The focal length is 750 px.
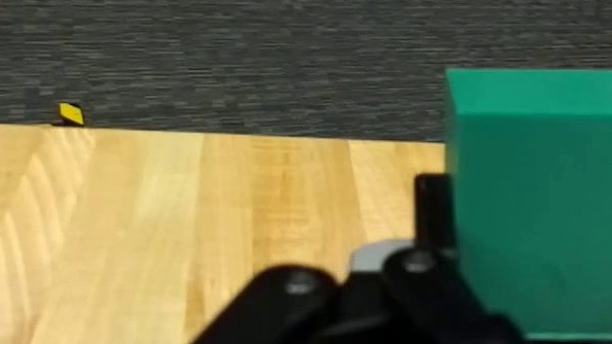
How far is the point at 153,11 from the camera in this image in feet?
8.25

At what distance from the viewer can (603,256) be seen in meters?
0.14

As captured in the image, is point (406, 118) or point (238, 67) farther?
point (238, 67)

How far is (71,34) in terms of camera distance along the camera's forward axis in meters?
2.33

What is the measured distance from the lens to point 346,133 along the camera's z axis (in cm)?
203.5

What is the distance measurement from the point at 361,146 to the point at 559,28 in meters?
2.60

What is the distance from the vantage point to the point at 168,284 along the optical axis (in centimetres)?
32.2

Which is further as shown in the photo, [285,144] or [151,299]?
[285,144]

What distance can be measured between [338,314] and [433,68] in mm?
2339

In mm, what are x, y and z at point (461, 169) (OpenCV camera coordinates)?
(28, 0, 136)

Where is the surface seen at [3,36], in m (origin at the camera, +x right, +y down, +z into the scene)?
(-0.843, -0.387, 2.275)

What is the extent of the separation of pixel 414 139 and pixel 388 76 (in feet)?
1.17

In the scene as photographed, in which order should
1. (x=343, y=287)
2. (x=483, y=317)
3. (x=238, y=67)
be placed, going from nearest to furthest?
(x=483, y=317) < (x=343, y=287) < (x=238, y=67)

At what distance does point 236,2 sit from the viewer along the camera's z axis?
2645mm

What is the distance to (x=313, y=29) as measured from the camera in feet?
8.34

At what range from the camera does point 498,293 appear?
141 millimetres

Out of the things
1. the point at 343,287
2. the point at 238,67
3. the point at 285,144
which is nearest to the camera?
the point at 343,287

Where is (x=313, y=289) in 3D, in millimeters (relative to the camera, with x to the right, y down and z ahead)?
(1, 18, 116)

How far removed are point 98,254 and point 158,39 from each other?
6.893 ft

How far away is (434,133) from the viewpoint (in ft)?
6.83

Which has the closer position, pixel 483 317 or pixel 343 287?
pixel 483 317

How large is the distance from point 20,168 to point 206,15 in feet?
7.26

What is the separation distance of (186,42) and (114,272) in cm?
210.4
